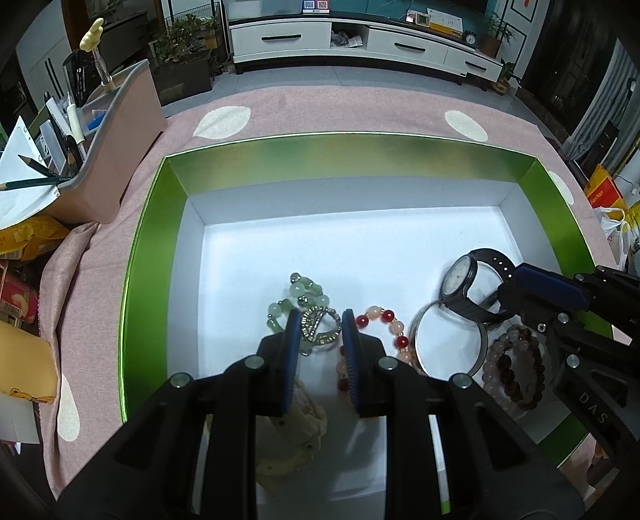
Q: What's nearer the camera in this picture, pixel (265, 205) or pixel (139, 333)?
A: Pixel (139, 333)
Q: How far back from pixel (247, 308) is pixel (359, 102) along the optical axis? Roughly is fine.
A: 12 cm
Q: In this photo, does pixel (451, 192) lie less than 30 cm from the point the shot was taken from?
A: Yep
